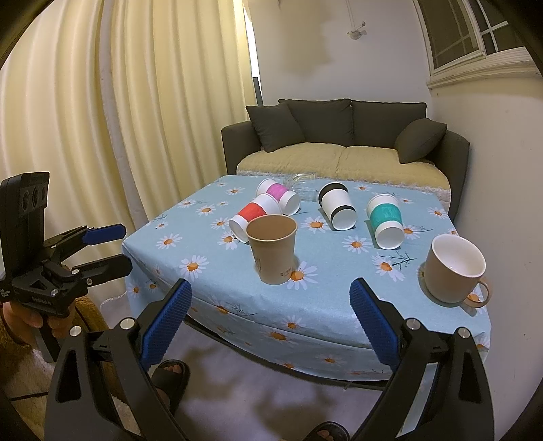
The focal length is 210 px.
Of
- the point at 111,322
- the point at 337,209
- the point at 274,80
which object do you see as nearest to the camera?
the point at 337,209

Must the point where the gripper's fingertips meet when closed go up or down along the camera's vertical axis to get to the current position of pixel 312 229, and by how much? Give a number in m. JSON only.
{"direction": "up", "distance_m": 0.029}

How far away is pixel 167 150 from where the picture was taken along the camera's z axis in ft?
3.209

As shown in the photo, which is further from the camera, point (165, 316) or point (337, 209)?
point (337, 209)

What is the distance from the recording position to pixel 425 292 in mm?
232

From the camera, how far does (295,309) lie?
264 millimetres

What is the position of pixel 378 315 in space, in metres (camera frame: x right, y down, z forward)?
(0.047, 0.039, 0.075)

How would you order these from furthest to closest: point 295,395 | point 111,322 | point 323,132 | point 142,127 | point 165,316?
point 323,132
point 142,127
point 111,322
point 295,395
point 165,316

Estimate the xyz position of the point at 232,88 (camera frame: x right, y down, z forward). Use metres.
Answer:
(-0.283, -1.060, 1.339)

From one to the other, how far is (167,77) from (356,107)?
119.9cm

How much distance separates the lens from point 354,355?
9.65 inches

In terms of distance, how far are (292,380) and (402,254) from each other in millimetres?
470

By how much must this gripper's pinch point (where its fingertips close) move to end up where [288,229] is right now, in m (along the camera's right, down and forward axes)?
(0.027, -0.031, 0.165)

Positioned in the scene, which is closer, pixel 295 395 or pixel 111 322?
pixel 295 395

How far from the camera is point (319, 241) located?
15.08 inches

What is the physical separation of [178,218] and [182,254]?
0.592 ft

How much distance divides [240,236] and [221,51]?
152.1 centimetres

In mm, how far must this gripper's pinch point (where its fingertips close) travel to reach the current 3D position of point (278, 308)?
164

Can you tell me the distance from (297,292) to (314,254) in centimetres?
9.0

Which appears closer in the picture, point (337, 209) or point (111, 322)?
point (337, 209)

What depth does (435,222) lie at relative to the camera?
377 millimetres

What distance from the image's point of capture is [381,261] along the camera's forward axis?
0.309 metres

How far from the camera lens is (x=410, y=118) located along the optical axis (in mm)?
947

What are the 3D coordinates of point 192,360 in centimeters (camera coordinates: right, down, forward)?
(-25.6, 45.4, 56.2)

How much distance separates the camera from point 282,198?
456 mm

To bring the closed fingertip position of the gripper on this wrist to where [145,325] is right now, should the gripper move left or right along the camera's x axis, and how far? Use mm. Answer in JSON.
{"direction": "left", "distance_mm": 54}

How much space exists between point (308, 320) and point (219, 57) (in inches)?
65.55
